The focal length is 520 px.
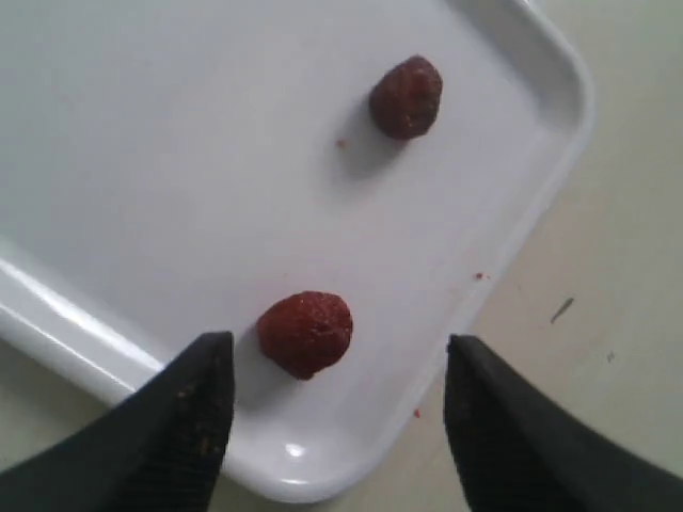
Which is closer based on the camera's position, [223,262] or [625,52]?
[223,262]

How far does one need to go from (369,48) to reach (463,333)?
108 millimetres

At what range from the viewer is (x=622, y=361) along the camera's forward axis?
0.226 meters

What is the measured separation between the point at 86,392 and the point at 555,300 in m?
0.172

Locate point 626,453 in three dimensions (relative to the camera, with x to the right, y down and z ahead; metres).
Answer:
(0.040, 0.031, 0.073)

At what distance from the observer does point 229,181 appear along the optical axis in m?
0.167

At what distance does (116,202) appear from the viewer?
155mm

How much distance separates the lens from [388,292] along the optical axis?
0.186 m

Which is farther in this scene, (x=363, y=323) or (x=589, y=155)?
(x=589, y=155)

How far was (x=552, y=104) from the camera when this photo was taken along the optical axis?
0.210m

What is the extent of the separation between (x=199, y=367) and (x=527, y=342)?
152mm

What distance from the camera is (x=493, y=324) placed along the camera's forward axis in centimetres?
20.3

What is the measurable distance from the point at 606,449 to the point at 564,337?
0.152 m

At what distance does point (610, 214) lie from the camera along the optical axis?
8.73 inches

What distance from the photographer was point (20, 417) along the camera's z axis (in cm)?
14.8

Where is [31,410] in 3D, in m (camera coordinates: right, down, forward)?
(-0.086, 0.050, 0.149)

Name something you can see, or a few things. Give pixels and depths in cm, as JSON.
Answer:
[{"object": "tray", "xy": [64, 321], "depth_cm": 14.9}, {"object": "date", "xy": [304, 334], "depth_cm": 15.3}]

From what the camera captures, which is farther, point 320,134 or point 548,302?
point 548,302
